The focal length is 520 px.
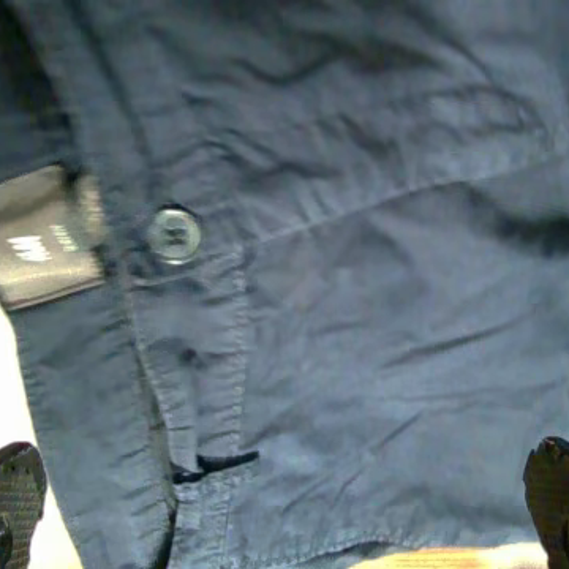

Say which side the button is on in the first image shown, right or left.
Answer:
Left
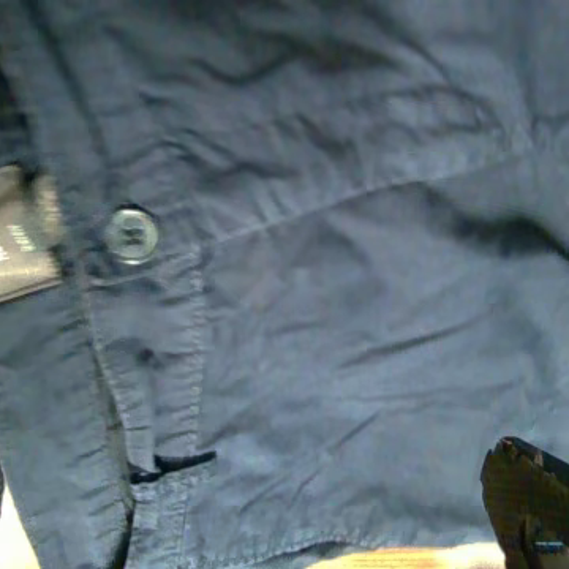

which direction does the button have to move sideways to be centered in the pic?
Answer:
Right
